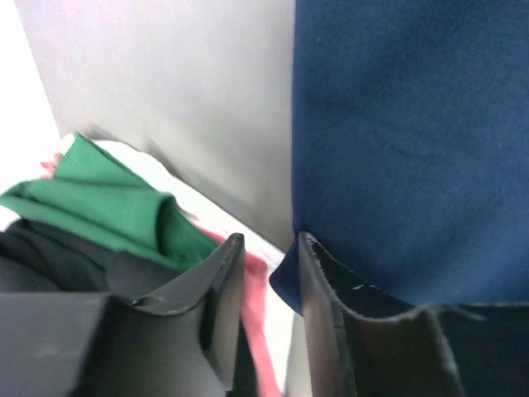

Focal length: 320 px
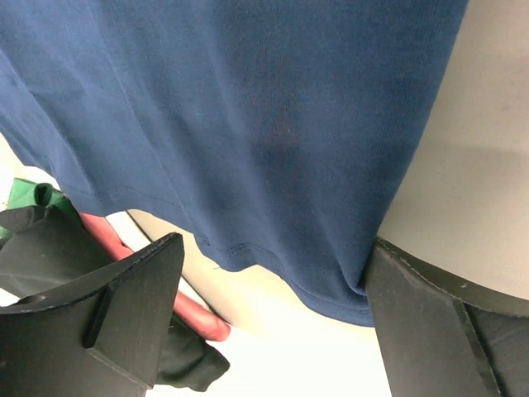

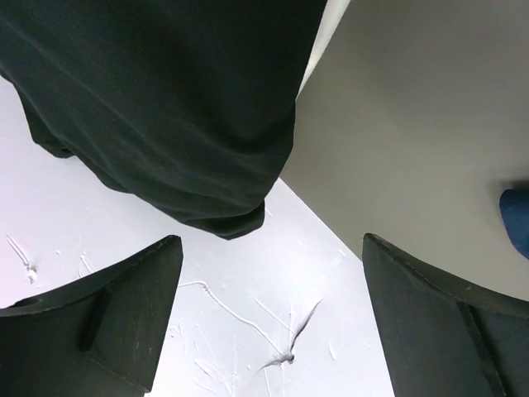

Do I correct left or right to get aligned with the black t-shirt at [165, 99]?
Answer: Left, I think.
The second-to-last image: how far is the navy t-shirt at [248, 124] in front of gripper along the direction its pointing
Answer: 1.9 centimetres along the approach axis.
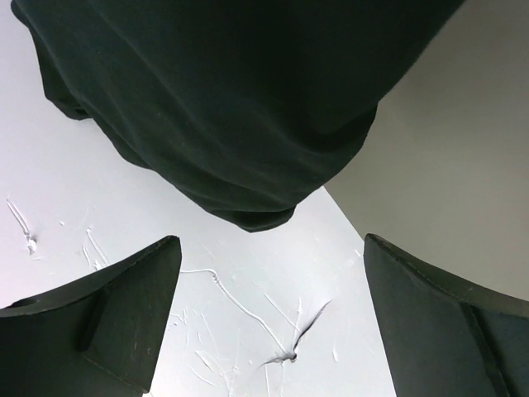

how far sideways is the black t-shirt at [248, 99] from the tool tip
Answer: 0.8 centimetres to the left to line up with the black t-shirt at [248, 99].
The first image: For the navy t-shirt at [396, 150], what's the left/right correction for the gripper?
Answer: Just about 3.8 centimetres to the right.
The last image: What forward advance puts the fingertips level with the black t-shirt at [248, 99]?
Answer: That'd be 0.9 centimetres.
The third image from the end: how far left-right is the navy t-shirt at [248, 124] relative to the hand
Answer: Close to 0.9 centimetres to the left.
